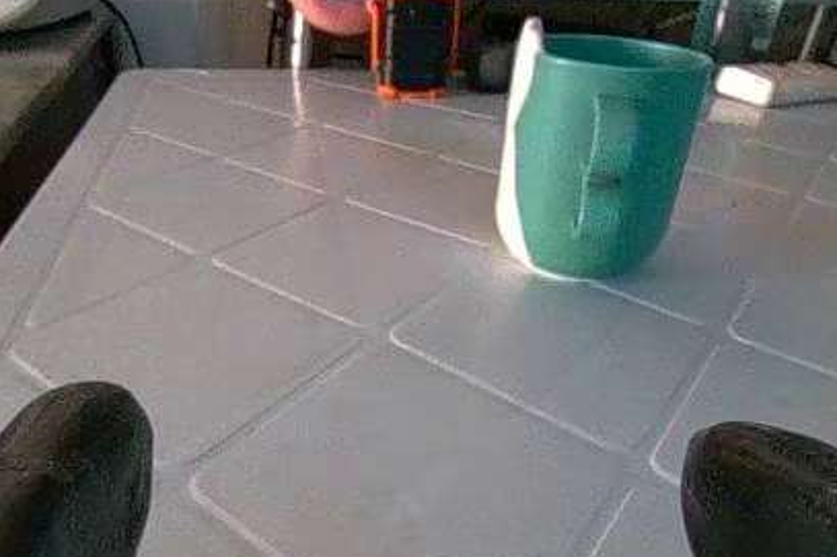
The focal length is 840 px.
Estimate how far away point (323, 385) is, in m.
0.281
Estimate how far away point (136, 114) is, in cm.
59.2
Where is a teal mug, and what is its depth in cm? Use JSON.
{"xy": [603, 109], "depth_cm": 30.7}
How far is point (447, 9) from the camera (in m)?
0.636
